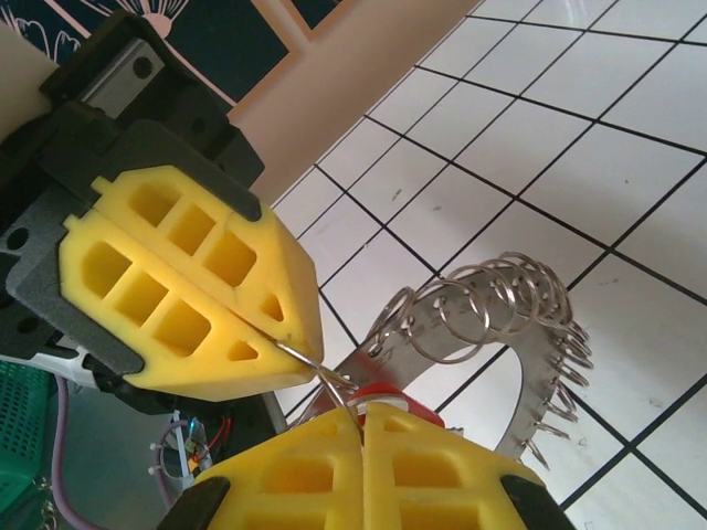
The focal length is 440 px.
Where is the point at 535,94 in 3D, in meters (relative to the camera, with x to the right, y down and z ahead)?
(0.192, -0.185, 0.457)

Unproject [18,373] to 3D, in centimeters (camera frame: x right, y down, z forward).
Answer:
(-52.9, 16.4, 68.2)

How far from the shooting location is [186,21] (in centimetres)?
54.0

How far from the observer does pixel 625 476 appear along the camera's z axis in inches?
9.88

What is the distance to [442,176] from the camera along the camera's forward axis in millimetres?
471

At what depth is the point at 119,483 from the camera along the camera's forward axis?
49.7 centimetres

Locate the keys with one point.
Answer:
(381, 392)

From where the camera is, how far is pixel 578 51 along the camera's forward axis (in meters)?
0.453

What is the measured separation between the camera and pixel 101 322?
0.099m

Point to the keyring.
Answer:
(442, 337)

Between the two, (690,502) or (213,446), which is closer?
(690,502)

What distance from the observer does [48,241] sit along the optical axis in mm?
102

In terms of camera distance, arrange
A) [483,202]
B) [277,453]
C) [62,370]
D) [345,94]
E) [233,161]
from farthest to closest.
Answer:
1. [345,94]
2. [483,202]
3. [62,370]
4. [233,161]
5. [277,453]

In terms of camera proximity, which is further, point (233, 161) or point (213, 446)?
point (213, 446)

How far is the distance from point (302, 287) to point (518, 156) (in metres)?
0.378

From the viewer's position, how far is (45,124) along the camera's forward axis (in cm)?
11.1

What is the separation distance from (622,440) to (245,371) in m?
0.260

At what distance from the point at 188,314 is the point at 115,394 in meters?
0.314

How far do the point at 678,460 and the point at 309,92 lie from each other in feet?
1.960
